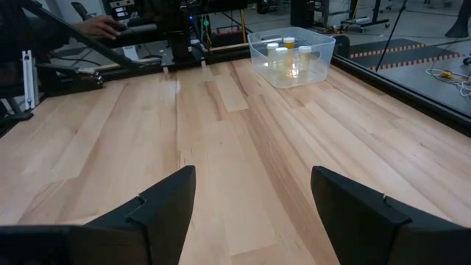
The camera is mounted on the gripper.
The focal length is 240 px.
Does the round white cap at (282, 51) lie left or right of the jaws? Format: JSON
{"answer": "right"}
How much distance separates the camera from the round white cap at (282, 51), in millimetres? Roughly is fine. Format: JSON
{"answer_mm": 463}
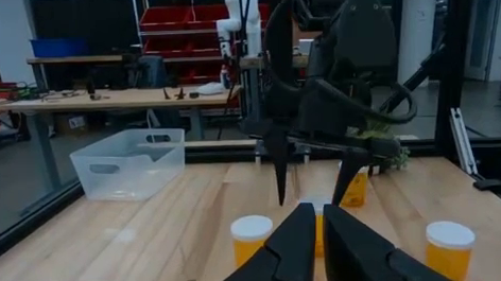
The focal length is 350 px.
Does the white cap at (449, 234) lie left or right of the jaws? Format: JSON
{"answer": "right"}
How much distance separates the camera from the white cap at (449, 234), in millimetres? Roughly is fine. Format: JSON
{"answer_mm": 342}
